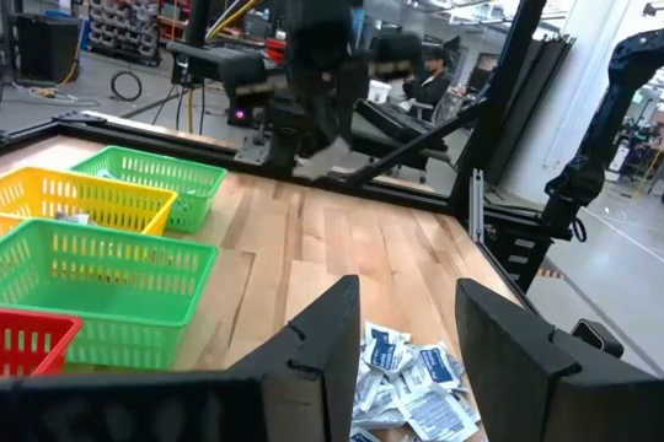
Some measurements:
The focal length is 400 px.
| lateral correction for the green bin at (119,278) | left |
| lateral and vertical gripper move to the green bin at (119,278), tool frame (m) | left by 0.288, down by 0.143 |
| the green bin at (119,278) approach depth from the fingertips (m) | 0.284 |
